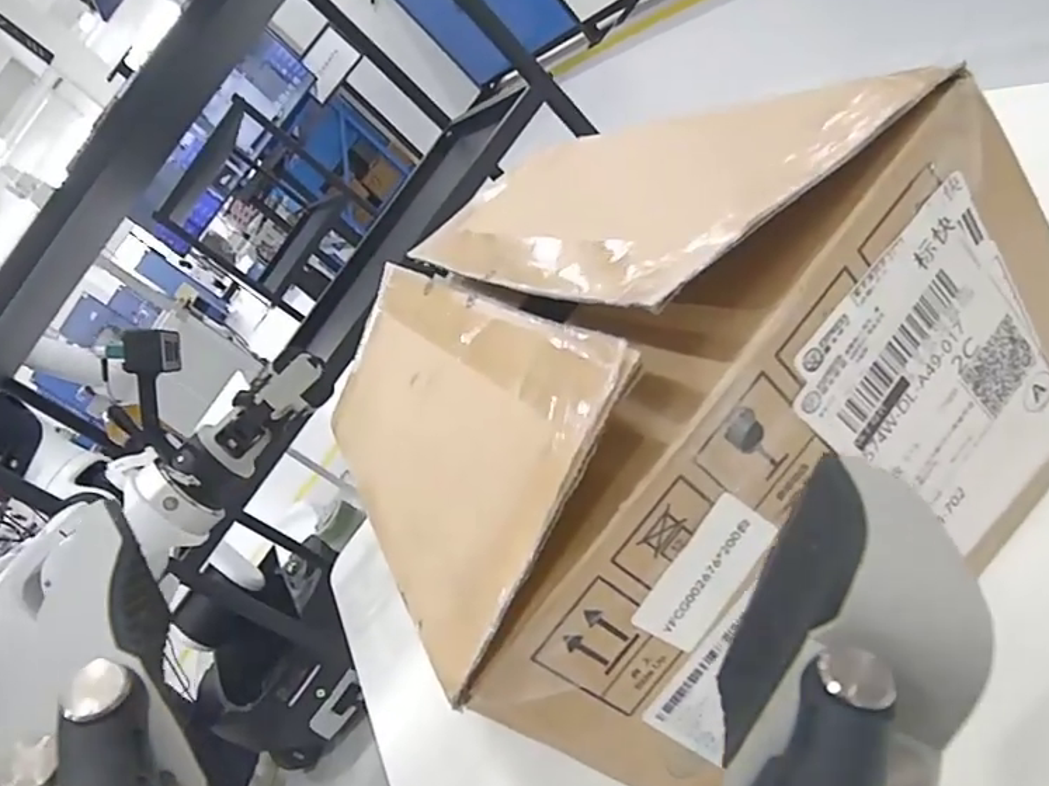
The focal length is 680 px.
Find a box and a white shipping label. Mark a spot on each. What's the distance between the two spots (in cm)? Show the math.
Box: at (580, 431), depth: about 19.8 cm
White shipping label: at (729, 543), depth: about 21.3 cm
Gap across the image: about 6.1 cm
Depth gap = 21.3 - 19.8 = 1.5 cm
Straight-line distance = sqrt(gap across the image^2 + depth gap^2) = sqrt(6.1^2 + 1.5^2) = 6.3 cm
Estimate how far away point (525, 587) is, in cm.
20.9
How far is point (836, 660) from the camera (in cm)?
7.2
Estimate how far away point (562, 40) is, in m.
3.631
